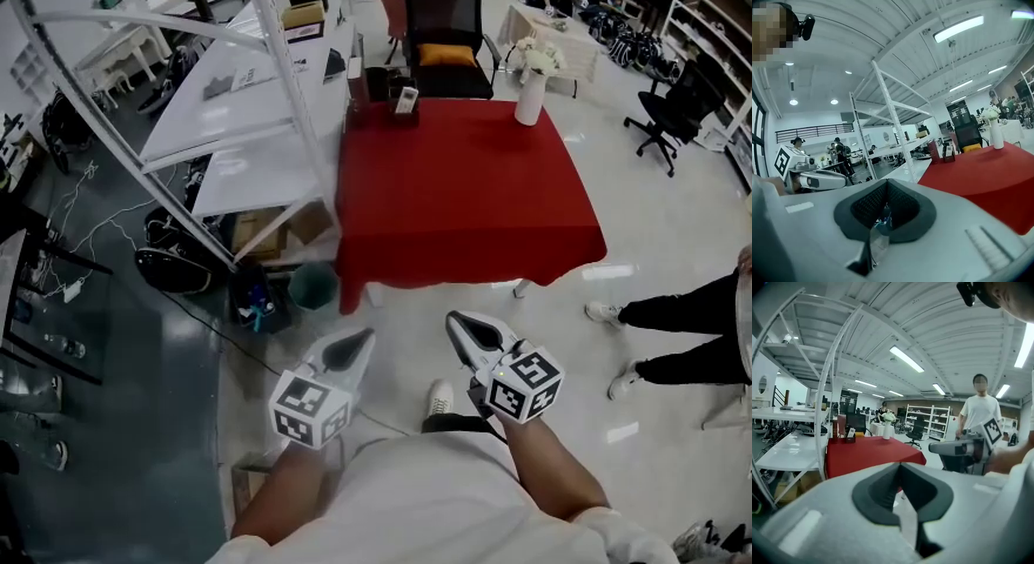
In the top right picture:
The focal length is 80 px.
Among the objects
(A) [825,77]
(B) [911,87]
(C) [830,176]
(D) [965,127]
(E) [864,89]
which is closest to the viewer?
(C) [830,176]

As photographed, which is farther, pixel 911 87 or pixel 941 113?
pixel 941 113

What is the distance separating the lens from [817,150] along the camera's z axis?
13.431 ft

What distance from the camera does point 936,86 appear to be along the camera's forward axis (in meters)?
3.284

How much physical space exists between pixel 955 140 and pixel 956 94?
15.155 feet

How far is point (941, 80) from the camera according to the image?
2.820 meters

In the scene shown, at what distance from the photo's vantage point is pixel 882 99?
1.359 meters

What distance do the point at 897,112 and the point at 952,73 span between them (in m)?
3.507

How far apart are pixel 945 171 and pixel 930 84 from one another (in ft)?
12.549

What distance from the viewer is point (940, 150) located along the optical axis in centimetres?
172.4

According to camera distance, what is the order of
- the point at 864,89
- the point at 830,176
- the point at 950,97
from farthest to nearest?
the point at 950,97, the point at 864,89, the point at 830,176

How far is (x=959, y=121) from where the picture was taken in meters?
4.593

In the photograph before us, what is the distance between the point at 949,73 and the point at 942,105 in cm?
285.3

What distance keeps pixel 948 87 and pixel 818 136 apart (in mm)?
8240

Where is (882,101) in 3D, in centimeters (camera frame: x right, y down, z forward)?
(-19.2, -72.0, 142.4)

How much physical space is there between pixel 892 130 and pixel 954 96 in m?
4.704

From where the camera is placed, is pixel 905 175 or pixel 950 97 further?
pixel 950 97

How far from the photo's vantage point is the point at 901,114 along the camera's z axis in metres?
1.184

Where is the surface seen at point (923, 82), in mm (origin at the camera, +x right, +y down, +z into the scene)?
(1162, -2124, 2574)

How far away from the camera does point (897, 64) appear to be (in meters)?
1.661

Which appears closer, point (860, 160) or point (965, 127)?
point (965, 127)

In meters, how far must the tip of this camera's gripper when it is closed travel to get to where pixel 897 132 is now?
0.564

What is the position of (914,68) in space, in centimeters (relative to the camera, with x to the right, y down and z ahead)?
(65.1, -212.3, 193.1)

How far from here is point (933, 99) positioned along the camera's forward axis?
4244 millimetres

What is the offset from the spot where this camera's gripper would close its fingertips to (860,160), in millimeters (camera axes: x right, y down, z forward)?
(-2090, 1250, 5074)

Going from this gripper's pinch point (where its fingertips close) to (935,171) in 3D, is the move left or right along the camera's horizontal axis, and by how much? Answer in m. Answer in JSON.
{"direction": "right", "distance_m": 0.363}

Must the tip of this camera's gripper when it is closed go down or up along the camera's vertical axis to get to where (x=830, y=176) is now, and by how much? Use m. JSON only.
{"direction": "down", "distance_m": 0.030}
